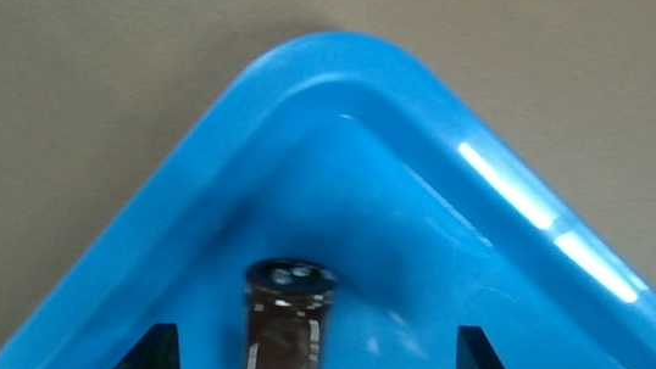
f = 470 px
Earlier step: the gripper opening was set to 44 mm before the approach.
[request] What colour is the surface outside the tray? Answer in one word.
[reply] Brown
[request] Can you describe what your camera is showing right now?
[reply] I'm looking down at the corner of a shiny blue tray resting on a plain brownish surface. Inside it is a dark brown cylindrical object with a black rim, partly cut off by the bottom of the view. Two dark gripper tips show at the bottom edge, one on either side of it.
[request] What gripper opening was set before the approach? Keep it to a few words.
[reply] 44 mm
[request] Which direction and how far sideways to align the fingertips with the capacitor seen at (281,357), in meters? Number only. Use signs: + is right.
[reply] -0.010
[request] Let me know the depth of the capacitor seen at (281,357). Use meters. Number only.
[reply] 0.144
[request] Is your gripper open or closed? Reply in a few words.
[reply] It is open.
